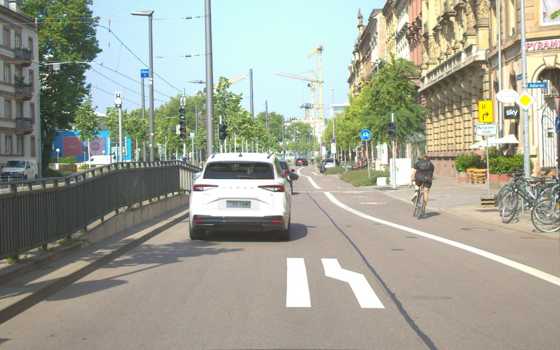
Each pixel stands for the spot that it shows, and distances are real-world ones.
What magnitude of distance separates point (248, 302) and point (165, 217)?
40.2 feet

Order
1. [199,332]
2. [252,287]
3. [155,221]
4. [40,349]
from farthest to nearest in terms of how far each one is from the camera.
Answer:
[155,221]
[252,287]
[199,332]
[40,349]

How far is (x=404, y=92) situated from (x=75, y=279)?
1821 inches

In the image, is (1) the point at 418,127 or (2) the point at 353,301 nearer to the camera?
(2) the point at 353,301

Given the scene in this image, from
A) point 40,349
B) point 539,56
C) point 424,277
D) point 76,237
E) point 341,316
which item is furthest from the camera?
point 539,56

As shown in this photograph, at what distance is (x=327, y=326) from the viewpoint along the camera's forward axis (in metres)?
9.01

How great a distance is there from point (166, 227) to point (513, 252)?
6.77 m

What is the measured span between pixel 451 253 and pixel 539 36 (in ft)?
90.9

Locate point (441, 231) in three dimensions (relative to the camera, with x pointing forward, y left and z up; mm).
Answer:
(21170, -3453, -1253)

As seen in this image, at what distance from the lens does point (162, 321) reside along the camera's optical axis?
30.1 feet

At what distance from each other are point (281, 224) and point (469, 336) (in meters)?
8.28

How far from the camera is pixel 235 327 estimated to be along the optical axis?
8994mm

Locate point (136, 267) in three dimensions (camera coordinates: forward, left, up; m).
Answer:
(13.62, 1.93, -1.30)

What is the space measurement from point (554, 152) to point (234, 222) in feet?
93.3

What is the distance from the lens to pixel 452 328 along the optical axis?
29.6ft

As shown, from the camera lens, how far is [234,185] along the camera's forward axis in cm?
1674

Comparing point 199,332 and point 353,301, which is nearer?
point 199,332

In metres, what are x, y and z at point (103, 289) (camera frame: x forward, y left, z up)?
(11.36, 1.98, -1.33)

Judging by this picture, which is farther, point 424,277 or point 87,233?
point 87,233

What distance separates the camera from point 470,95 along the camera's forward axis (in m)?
59.3

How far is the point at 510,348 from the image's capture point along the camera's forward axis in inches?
320

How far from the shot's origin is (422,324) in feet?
30.5

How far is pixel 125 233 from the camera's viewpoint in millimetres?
17702
